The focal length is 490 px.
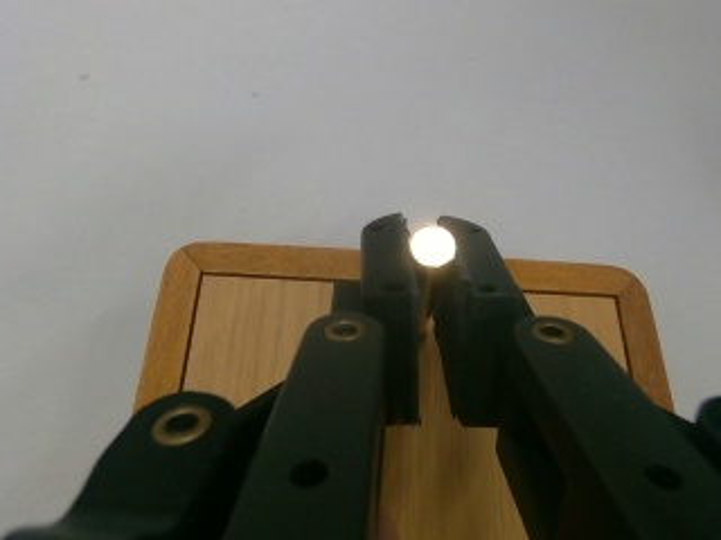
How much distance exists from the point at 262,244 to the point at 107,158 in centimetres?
7.0

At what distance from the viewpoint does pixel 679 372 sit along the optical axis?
15.3cm

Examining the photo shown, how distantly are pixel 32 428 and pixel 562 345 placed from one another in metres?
0.135

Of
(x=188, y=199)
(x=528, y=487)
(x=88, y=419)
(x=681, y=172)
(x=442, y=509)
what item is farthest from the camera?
(x=681, y=172)

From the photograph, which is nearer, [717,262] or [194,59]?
[717,262]

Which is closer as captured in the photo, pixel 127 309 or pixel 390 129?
pixel 127 309

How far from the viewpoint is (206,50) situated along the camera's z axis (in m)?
0.210

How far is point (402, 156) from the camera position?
0.620 ft

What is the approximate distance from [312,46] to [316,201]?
3.30 inches

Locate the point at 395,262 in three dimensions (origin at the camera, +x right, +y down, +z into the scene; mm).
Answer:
(7, -2, 96)

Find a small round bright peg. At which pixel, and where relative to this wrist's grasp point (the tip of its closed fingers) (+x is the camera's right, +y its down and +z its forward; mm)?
(431, 244), offset (-1, -8, -6)

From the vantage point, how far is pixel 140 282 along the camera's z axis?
0.514ft

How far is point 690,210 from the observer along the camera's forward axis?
186 mm

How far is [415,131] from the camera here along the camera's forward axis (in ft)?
0.642

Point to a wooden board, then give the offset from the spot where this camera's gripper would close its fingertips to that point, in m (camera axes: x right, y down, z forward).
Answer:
(248, 327), offset (-0.047, 0.014, 0.029)

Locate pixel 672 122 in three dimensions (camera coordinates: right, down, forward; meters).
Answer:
(0.139, -0.066, 0.209)

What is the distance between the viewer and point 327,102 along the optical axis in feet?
0.656

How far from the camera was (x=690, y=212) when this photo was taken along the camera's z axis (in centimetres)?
18.5

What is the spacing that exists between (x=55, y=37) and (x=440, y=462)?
0.222 meters
